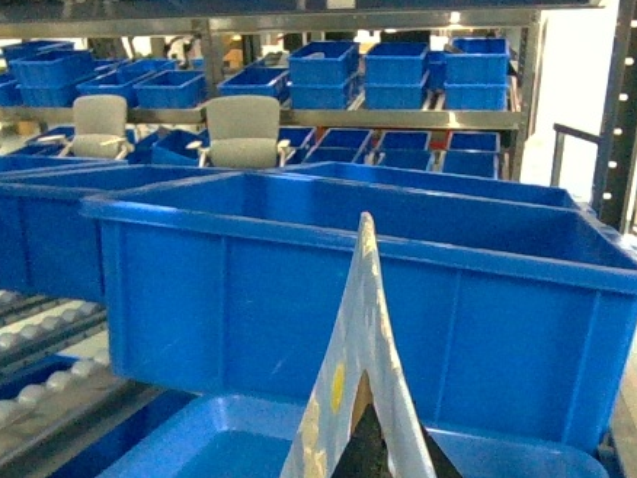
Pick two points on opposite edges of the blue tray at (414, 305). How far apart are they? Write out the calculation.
True span ≈ 44.3 cm
Opposite edges: (106, 259), (632, 338)
Apparent span = √((632 − 106)² + (338 − 259)²) = 532 px
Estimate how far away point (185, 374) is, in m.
0.539
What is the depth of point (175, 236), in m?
0.499
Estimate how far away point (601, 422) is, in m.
0.459
